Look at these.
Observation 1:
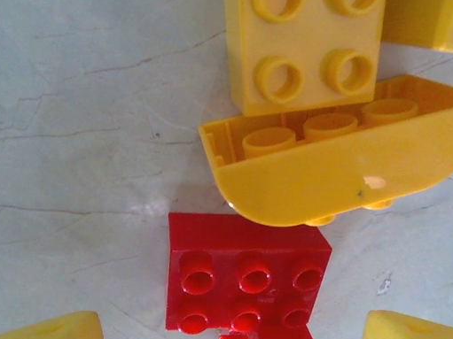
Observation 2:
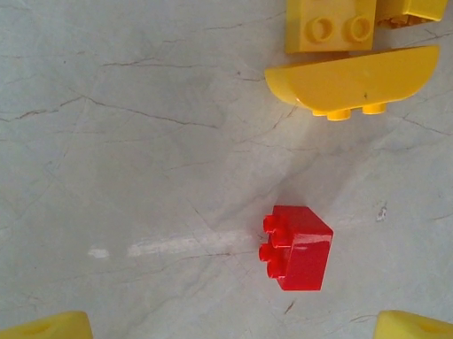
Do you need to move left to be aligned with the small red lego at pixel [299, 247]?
no

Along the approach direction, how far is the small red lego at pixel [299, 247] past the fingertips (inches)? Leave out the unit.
2.4

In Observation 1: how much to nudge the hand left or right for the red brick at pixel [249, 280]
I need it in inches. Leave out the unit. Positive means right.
0.2

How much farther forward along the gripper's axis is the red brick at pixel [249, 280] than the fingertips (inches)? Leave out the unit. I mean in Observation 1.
0.5

